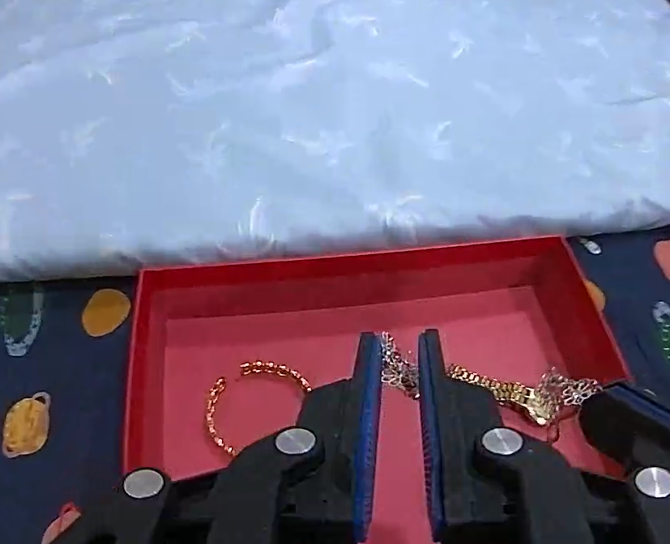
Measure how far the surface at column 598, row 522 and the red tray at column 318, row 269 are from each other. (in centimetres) 21.1 cm.
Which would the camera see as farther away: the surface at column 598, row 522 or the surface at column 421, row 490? The surface at column 421, row 490.
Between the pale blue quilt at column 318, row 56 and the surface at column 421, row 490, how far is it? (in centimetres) 34.2 cm.
